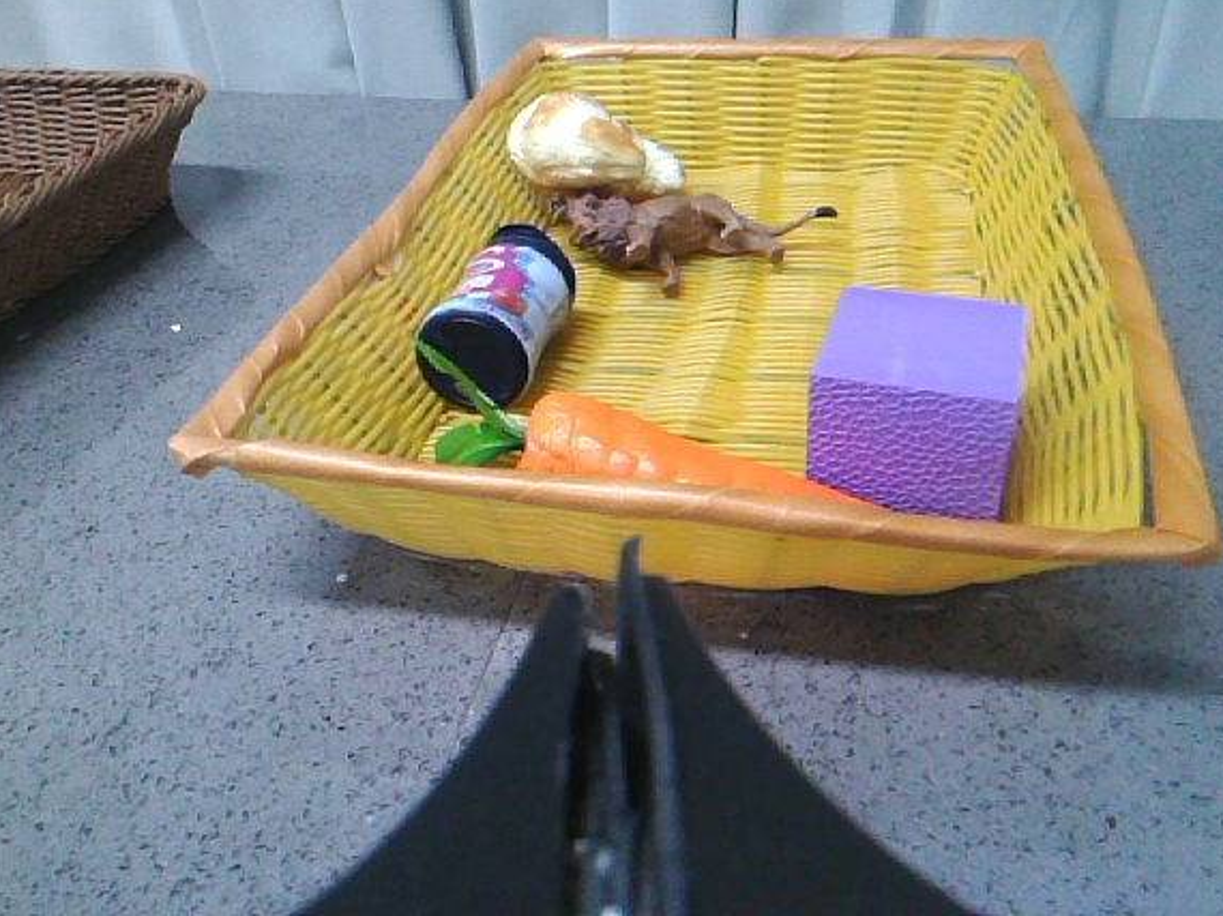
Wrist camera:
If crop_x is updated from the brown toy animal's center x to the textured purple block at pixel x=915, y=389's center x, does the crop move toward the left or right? Right
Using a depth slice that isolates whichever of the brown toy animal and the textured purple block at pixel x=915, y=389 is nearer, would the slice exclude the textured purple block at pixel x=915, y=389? No
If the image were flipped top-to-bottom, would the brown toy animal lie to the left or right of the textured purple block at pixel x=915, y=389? Left
